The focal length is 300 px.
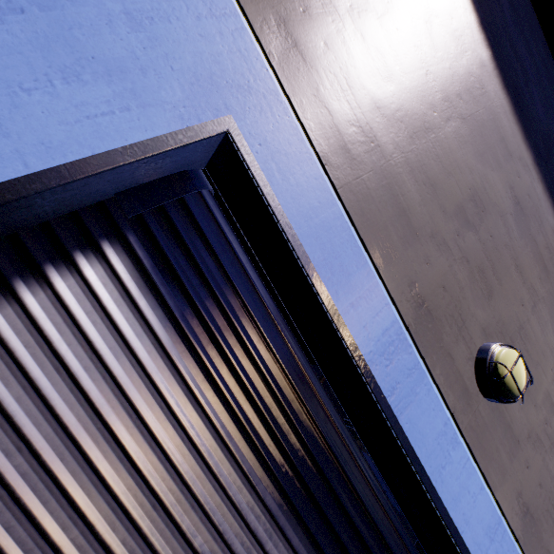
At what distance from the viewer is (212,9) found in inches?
68.1

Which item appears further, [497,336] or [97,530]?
[497,336]

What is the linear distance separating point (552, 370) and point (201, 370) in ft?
11.4

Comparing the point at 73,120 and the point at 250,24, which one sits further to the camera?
the point at 250,24

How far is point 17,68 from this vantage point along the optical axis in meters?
1.23

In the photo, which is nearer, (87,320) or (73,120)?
(73,120)

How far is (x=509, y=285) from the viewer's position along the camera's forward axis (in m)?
2.91

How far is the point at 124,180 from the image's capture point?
1531 mm

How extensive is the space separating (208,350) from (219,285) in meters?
0.39

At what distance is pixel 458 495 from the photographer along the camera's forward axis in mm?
2153

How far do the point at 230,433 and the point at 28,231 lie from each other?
1.50 meters

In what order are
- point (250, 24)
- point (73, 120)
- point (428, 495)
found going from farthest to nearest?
1. point (428, 495)
2. point (250, 24)
3. point (73, 120)

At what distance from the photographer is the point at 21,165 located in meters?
1.19

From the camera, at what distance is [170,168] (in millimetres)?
1719

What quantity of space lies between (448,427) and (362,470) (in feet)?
2.30

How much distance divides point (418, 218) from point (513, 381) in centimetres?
146

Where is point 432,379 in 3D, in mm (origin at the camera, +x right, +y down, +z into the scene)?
(1122, 741, 2209)

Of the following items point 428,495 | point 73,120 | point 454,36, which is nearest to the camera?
point 73,120

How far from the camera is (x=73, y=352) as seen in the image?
1.46 m

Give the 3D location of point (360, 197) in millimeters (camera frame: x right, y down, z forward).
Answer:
(573, -548, 2099)

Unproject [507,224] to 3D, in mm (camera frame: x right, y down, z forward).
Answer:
(2293, -519, 3059)

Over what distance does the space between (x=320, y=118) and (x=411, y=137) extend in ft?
3.06

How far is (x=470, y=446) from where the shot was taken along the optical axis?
7.54 feet
